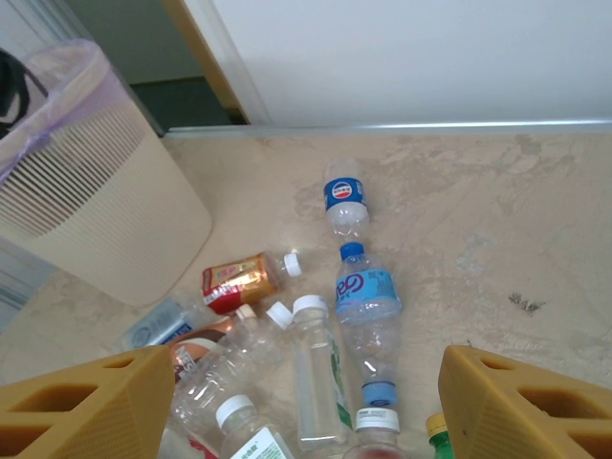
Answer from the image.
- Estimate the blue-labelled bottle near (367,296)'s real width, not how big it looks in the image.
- 63 millimetres
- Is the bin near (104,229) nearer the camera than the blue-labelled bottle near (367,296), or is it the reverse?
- the blue-labelled bottle
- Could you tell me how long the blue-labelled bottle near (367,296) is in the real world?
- 162 millimetres
